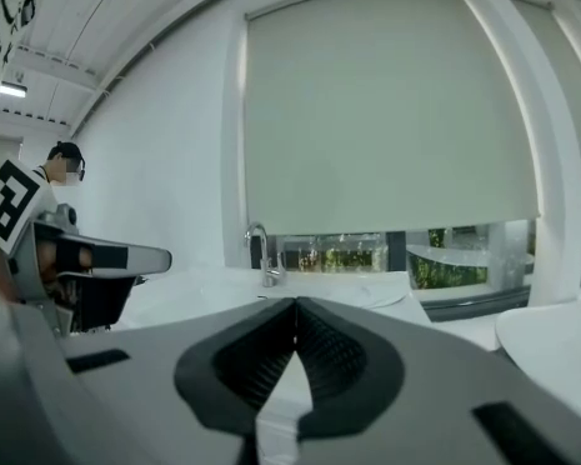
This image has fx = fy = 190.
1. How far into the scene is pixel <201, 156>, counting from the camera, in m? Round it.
Its depth is about 0.87 m.
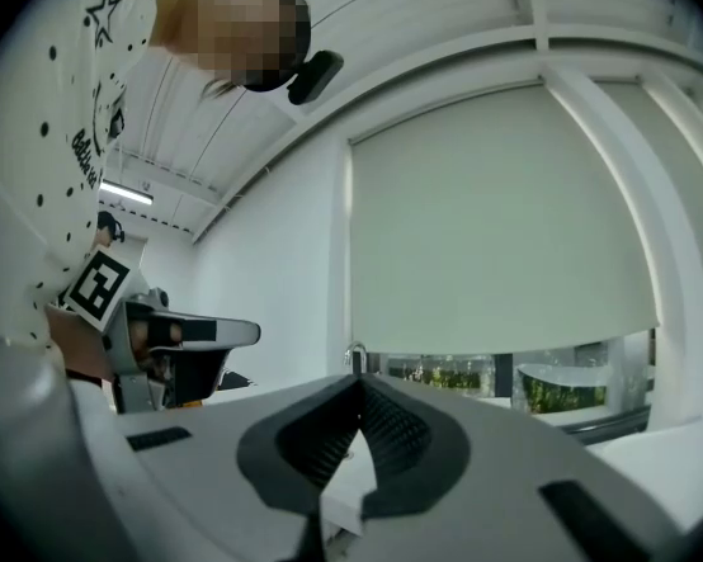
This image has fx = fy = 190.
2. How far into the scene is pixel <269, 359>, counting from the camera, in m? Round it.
Its depth is about 1.17 m.
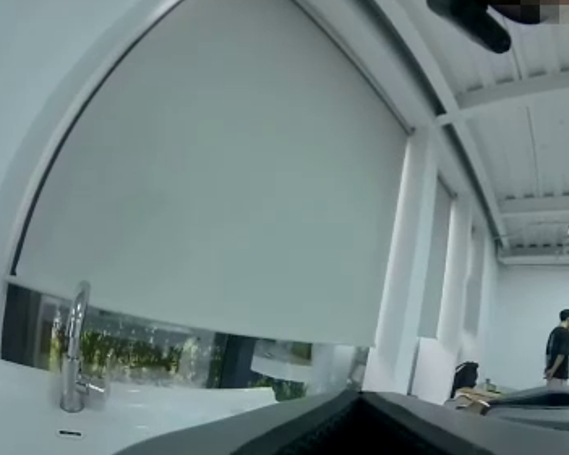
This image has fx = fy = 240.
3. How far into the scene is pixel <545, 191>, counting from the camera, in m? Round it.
Its depth is about 1.84 m.
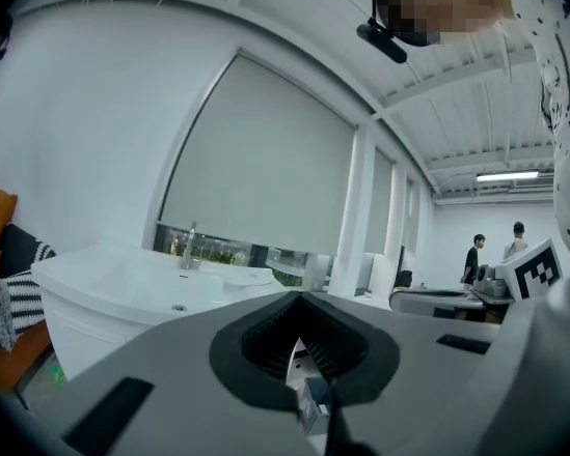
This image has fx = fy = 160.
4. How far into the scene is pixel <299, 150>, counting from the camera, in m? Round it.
Its depth is about 1.26 m.
